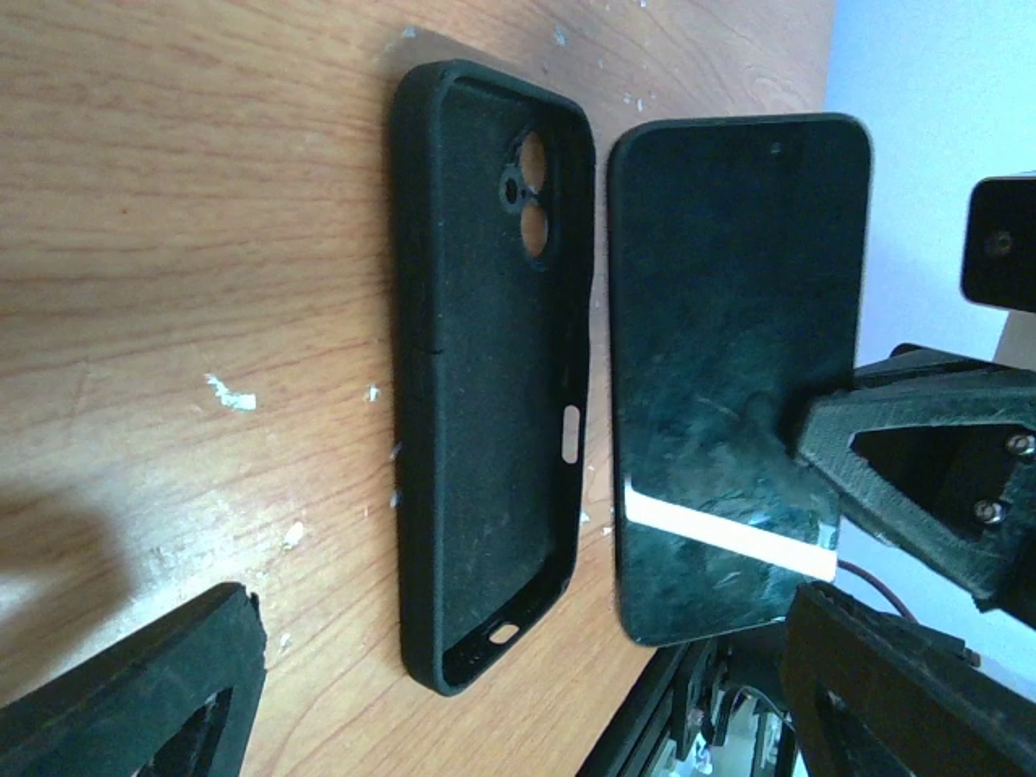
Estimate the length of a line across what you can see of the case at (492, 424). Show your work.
True size ≈ 15.3 cm
Opposite edges: (492, 70), (492, 664)
Size in pixels = 664 - 70 = 594 px
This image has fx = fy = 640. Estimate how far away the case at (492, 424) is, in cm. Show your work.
Depth = focal length * true size / size in pixels = 640 * 15.3 / 594 = 16.5 cm
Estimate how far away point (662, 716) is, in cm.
38.6
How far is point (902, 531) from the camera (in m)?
0.177
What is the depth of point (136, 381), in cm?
9.3
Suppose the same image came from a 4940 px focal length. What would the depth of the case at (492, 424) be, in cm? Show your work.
Depth = focal length * true size / size in pixels = 4940 * 15.3 / 594 = 127.2 cm
